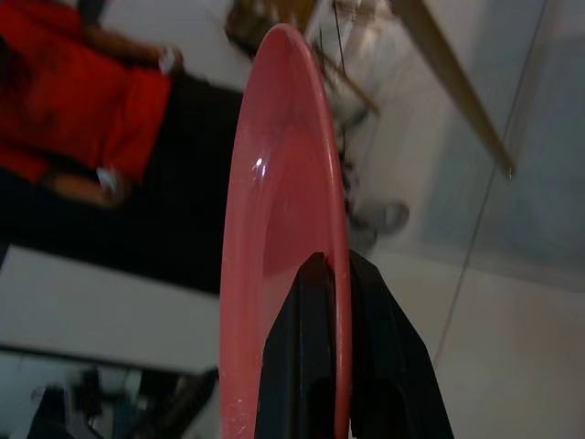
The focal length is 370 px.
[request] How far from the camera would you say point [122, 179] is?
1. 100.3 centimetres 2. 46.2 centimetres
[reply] 1
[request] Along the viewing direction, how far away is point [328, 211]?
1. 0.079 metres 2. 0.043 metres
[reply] 1
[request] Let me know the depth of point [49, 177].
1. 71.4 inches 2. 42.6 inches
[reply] 2
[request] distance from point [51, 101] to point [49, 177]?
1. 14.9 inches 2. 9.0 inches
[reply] 2
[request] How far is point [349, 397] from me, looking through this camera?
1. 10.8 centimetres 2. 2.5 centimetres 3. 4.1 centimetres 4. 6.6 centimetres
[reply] 4
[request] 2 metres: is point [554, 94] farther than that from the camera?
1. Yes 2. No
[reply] 2
